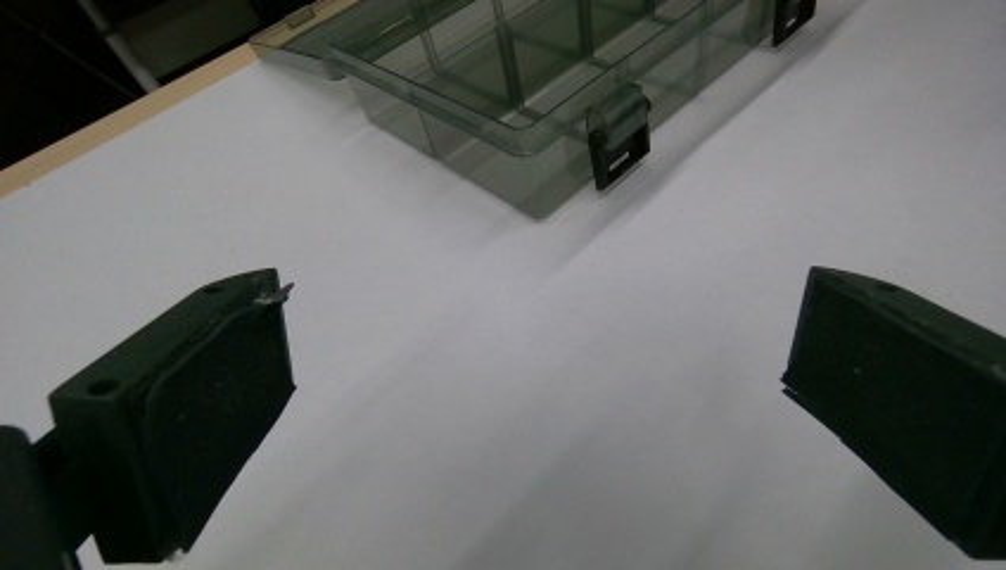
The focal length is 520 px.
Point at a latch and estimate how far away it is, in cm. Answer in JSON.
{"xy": [615, 119], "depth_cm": 17.3}
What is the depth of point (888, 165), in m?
0.18
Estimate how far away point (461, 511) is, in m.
0.13
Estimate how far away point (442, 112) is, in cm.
18.4
